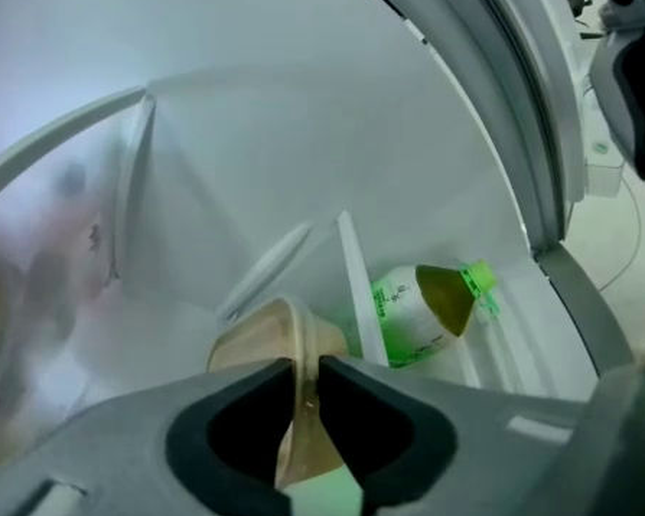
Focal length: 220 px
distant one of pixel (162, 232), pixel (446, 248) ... pixel (446, 248)
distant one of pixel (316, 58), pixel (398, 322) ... pixel (398, 322)
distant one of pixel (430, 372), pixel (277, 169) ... pixel (430, 372)
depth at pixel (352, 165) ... 17.6 centimetres
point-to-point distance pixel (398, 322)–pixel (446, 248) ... 13.5 centimetres
